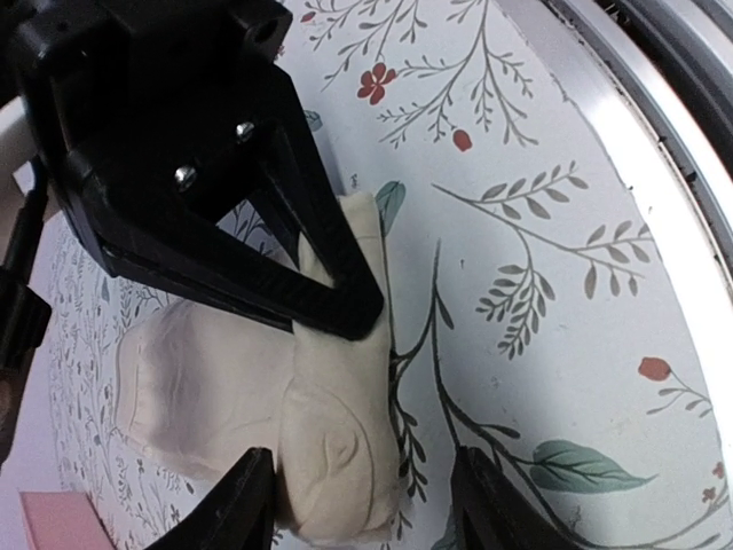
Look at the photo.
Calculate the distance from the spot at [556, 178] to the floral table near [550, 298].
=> Just about 0.034 m.
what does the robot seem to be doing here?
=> it looks like two grippers are handling a piece of cloth together, maybe to fold it or pass it over.
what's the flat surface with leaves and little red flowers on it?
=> it's a table top or covering with a floral print.
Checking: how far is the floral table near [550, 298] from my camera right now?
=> Around 0.095 m.
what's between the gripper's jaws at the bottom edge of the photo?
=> the end of some cream fabric
